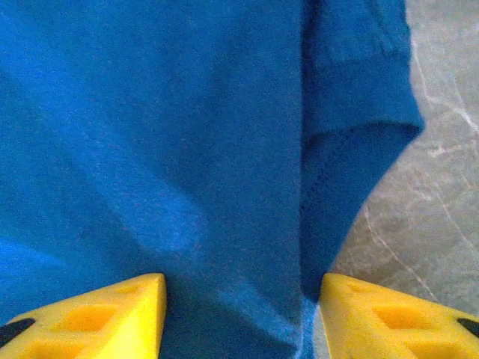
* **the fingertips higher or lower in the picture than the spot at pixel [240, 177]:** lower
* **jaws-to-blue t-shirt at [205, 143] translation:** left 0.012 m; up 0.042 m; forward 0.017 m
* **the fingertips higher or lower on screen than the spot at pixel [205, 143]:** lower
